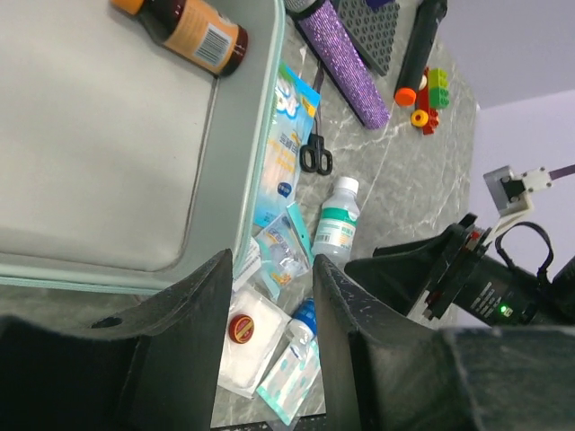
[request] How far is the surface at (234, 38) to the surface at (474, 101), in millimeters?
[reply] 795mm.
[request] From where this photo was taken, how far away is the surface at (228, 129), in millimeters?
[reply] 289mm.
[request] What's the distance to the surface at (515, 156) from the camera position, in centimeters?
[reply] 82.1cm.
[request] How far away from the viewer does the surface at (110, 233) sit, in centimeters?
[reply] 26.2cm.
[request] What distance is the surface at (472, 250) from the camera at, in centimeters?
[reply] 29.6cm.
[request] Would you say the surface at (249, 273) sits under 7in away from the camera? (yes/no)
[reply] No.
